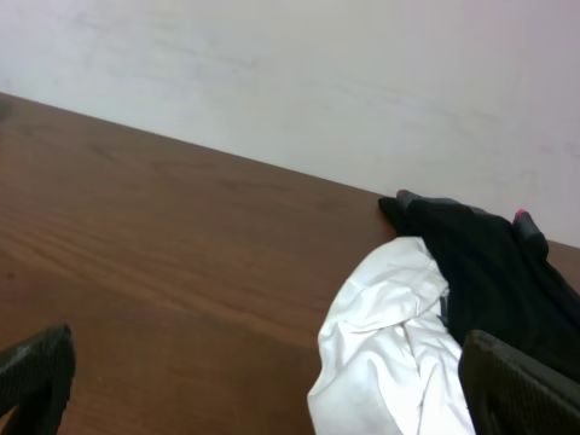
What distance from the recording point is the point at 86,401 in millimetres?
240

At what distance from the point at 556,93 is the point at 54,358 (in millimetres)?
625

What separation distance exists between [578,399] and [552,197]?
2.051ft

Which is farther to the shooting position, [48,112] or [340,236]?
[48,112]

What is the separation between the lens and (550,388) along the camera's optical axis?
71 mm

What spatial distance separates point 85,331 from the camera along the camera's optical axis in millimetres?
283

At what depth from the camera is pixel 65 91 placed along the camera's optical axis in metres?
0.621

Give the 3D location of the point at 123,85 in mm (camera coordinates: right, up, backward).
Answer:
(-263, 209, -602)

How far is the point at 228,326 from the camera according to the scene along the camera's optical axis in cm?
32.2

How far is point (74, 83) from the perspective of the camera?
2.012ft

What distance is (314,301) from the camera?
0.374 m

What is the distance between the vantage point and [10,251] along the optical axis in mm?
331

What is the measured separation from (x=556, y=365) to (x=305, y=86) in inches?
17.14

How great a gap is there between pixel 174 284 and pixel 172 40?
0.389m

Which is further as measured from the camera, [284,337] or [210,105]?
[210,105]

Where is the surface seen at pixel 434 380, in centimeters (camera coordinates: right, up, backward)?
(10.3, -11.7, -28.7)

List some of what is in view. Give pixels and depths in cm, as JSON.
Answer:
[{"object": "trousers", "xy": [500, 272], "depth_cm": 42.1}]

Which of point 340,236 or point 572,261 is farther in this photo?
point 572,261
